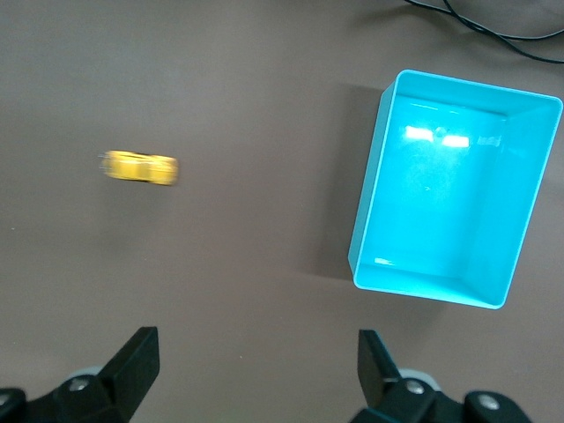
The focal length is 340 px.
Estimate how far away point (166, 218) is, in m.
0.60
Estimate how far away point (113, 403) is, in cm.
11.1
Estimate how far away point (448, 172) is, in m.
0.59
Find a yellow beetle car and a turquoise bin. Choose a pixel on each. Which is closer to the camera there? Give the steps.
Yellow beetle car: at (120, 165), depth ≈ 51.7 cm
Turquoise bin: at (461, 147), depth ≈ 58.1 cm
Compare the depths: 51.7 < 58.1
Answer: yellow beetle car
